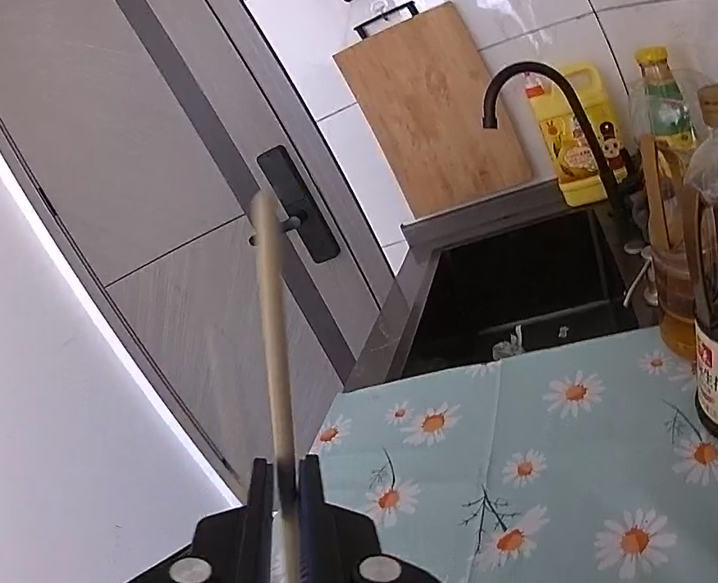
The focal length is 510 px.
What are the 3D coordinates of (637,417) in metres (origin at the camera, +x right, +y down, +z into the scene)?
(0.255, 0.103, 0.393)

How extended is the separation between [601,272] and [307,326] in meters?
0.733

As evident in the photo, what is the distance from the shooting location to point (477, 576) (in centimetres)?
32.8

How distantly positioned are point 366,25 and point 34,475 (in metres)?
1.422

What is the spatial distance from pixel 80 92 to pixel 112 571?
4.681ft

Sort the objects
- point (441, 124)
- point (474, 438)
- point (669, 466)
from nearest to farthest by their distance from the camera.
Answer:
point (669, 466)
point (474, 438)
point (441, 124)

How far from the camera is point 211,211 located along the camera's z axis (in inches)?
47.19

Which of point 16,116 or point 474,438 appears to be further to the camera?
point 16,116

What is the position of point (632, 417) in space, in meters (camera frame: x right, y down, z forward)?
(0.250, 0.104, 0.396)

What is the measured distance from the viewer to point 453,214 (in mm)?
986

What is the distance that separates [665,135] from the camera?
0.373m

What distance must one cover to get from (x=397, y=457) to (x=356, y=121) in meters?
0.703

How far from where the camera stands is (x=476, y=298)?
0.977 meters

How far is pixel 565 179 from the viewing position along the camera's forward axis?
2.789 ft

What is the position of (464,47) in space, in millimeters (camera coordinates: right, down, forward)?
(203, -442, 827)

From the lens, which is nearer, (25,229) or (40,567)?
(40,567)

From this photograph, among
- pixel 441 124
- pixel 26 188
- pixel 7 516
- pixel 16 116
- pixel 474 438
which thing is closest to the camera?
pixel 474 438

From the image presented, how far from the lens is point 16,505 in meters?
1.068

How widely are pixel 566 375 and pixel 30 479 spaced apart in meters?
1.379

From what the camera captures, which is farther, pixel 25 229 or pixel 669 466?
pixel 25 229

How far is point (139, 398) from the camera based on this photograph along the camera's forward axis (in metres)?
1.561

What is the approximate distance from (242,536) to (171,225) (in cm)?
127.1

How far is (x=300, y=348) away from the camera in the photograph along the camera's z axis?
1.335 metres
